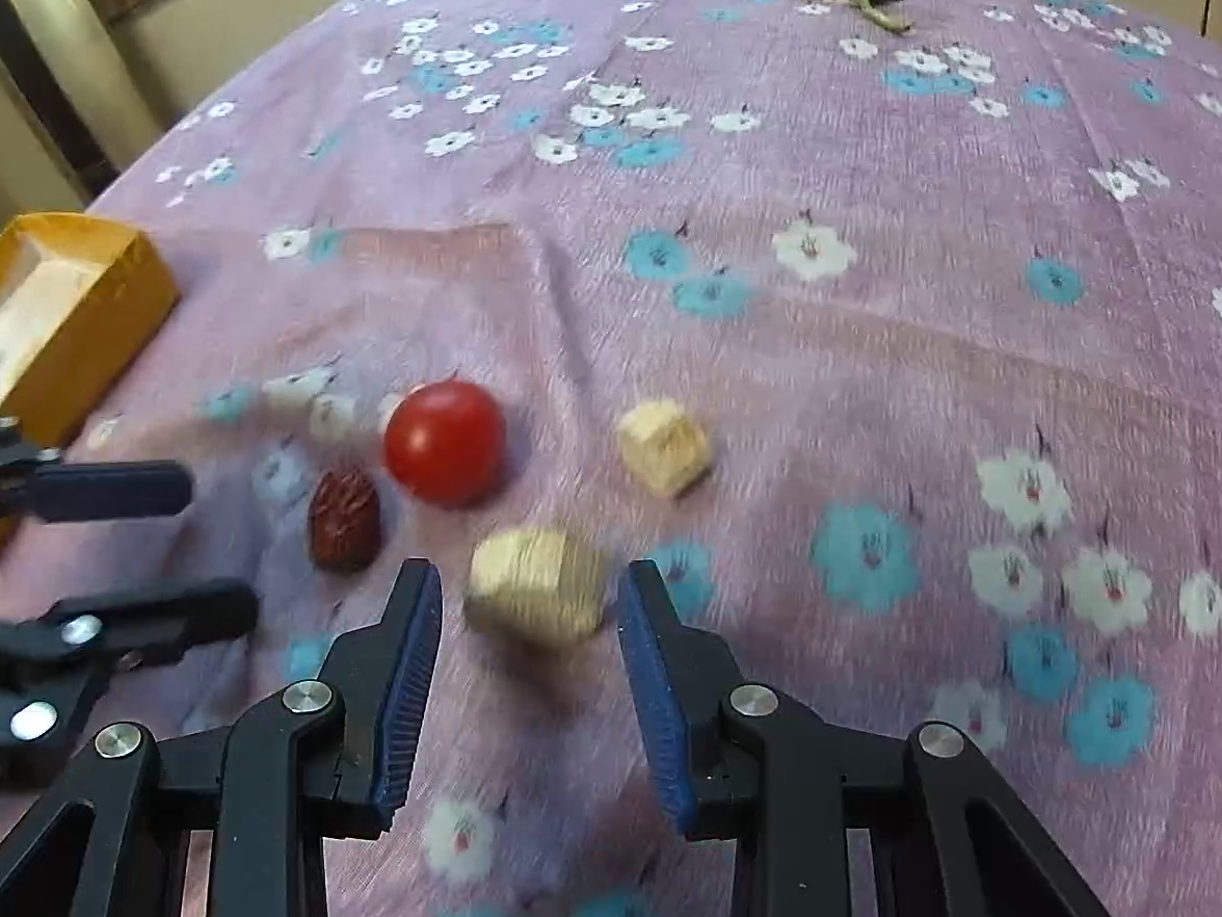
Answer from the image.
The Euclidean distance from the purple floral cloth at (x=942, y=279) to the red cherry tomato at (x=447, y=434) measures 154 millimeters.
